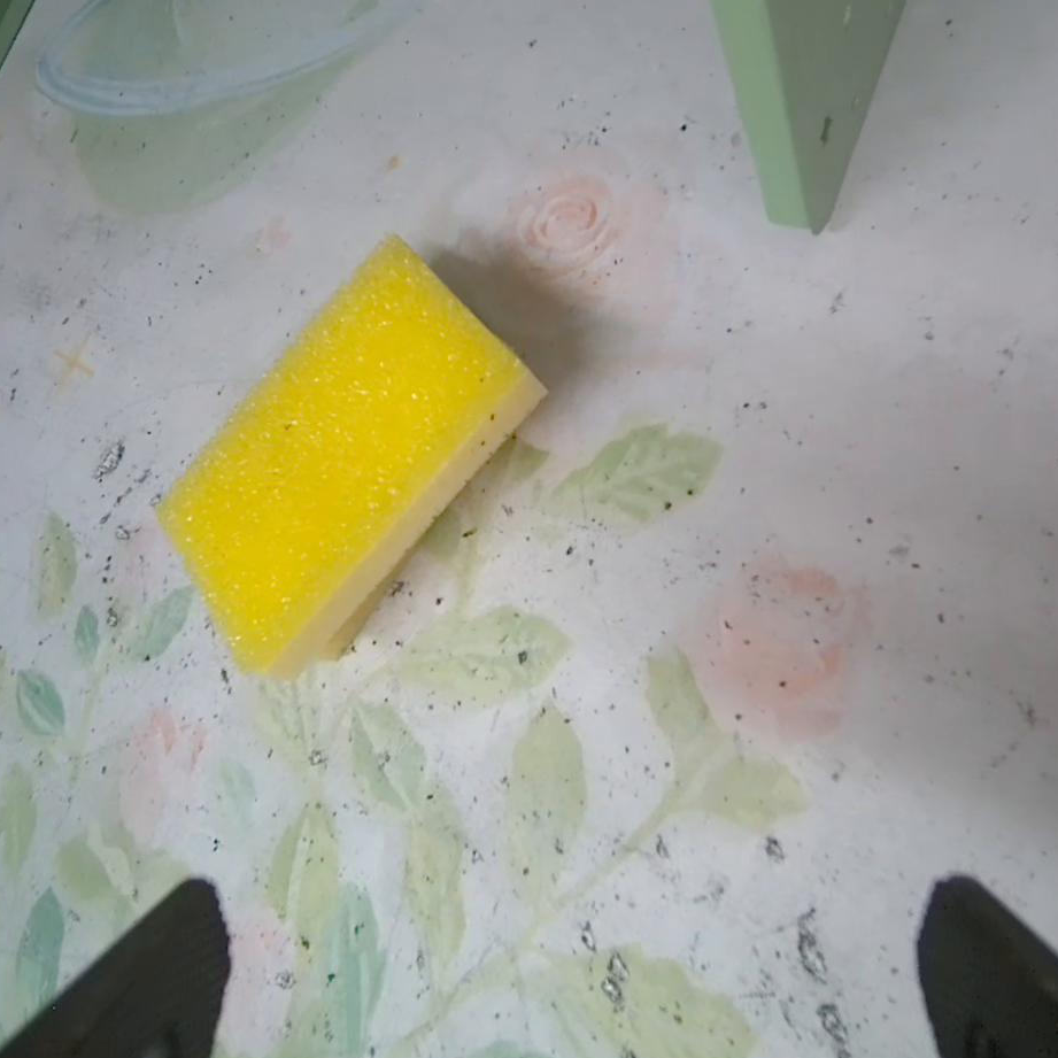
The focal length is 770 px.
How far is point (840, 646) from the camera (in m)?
0.205
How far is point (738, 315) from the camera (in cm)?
24.0
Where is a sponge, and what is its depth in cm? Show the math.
Position in the image: (392, 400)
Opposite edges: (214, 619), (468, 310)
Apparent span = √((468 − 214)² + (619 − 310)²) = 400 px
Actual span ≈ 11.4 cm
Depth = focal length × actual span ÷ apparent span = 770 × 11.4 ÷ 400 = 21.9 cm
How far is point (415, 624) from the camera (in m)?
0.255
